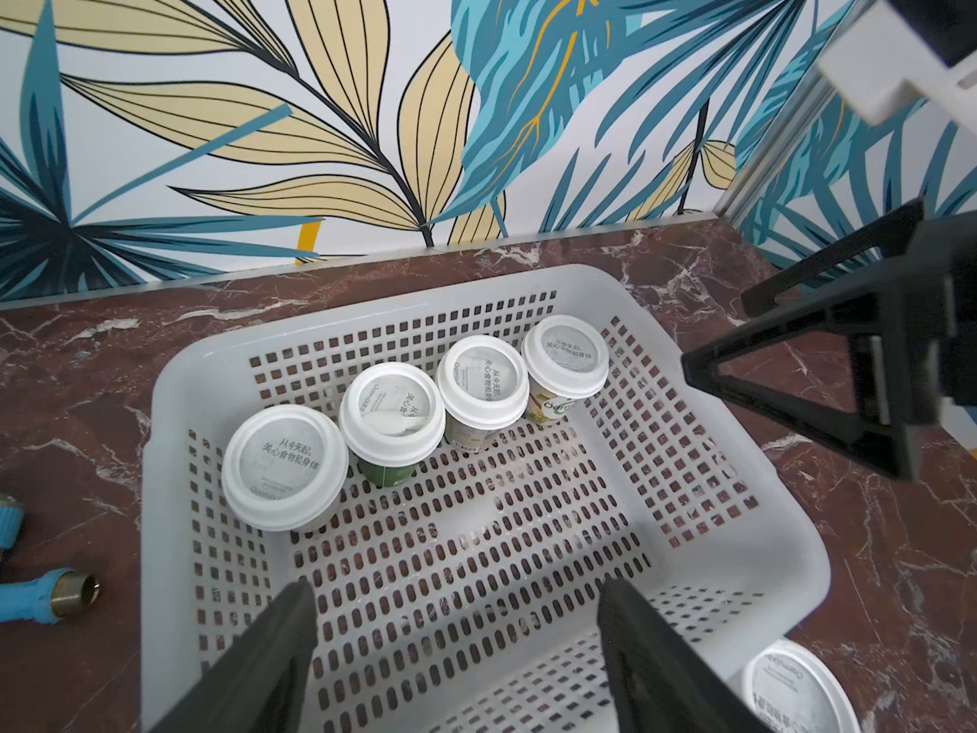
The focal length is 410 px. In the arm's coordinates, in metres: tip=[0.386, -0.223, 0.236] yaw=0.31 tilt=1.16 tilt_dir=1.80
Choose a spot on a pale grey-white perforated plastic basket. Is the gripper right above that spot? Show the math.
Pale grey-white perforated plastic basket: pixel (454, 568)
Where the gripper would land: (394, 676)
Offset right in the image ≈ 0.037 m
Offset up in the image ≈ 0.061 m
Image right, in the arm's axes = (cos(yaw), sin(yaw)) = (cos(0.31), sin(0.31)) = (0.952, 0.305)
Image up, in the arm's axes = (-sin(yaw), cos(yaw)) = (-0.305, 0.952)
Move = offset right · image right + offset up · image up = 0.037 · (0.952, 0.305) + 0.061 · (-0.305, 0.952) = (0.017, 0.069) m
Goal = tip + move = (0.386, -0.223) + (0.017, 0.069) = (0.403, -0.154) m
Length of the move = √(0.017² + 0.069²) = 0.071 m
Lined up (within 0.02 m)? 0.071 ≥ 0.02, so no
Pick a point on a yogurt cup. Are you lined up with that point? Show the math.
Yogurt cup: pixel (283, 474)
Where the gripper would land: (394, 676)
Offset right in the image ≈ -0.079 m
Offset up in the image ≈ 0.086 m
Image right, in the arm's axes = (cos(yaw), sin(yaw)) = (cos(0.31), sin(0.31)) = (0.952, 0.305)
Image up, in the arm's axes = (-sin(yaw), cos(yaw)) = (-0.305, 0.952)
Move = offset right · image right + offset up · image up = -0.079 · (0.952, 0.305) + 0.086 · (-0.305, 0.952) = (-0.101, 0.058) m
Goal = tip + move = (0.386, -0.223) + (-0.101, 0.058) = (0.285, -0.165) m
Length of the move = √((-0.101)² + 0.058²) = 0.116 m
Lined up (within 0.02 m)? 0.116 ≥ 0.02, so no
